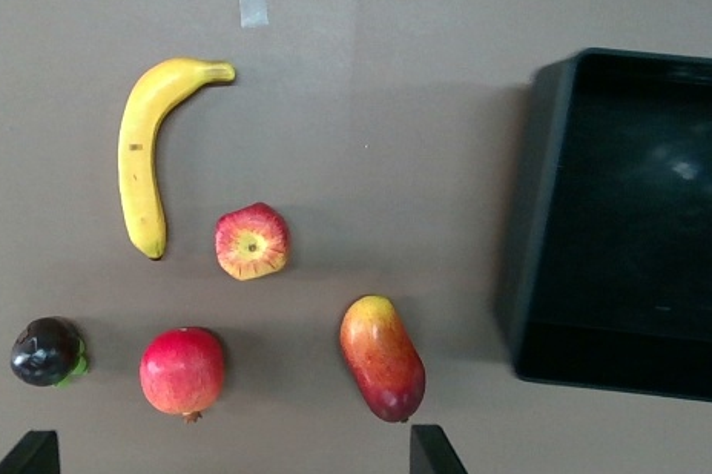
<question>The fruit group near (183, 371) would linger in the frame longest under a pan in which direction, right or left?</question>
<answer>left</answer>
<question>In this photo, which way should my eyes move to go from the apple near (253, 244) to the banana near (145, 155), right or left?</question>
<answer>left</answer>
<question>With a gradient filter shading the upper part of the frame, which of the banana near (145, 155) or the fruit group near (183, 371) receives heavier shading?</question>
<answer>the banana</answer>
<question>If this photo were rotated 360 degrees, which side would the fruit group near (183, 371) be on, left or right?</question>
<answer>left</answer>
<question>If a strip of tape covers one side edge of the picture far enough to hide the banana near (145, 155) but not the apple near (253, 244), which edge is it on: left or right?</question>
<answer>left</answer>
